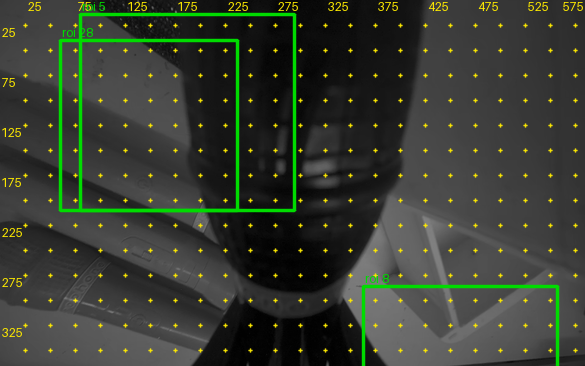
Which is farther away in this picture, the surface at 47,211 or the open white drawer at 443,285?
open white drawer at 443,285
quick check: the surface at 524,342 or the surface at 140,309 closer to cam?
surface at 140,309
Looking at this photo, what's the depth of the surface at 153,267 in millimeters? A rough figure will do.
153
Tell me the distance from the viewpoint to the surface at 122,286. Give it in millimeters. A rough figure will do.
157
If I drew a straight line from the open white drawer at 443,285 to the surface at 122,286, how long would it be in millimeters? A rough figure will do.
250
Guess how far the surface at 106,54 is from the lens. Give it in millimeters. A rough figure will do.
153
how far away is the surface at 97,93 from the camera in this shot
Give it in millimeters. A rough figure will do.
155
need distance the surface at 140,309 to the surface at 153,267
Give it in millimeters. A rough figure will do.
35
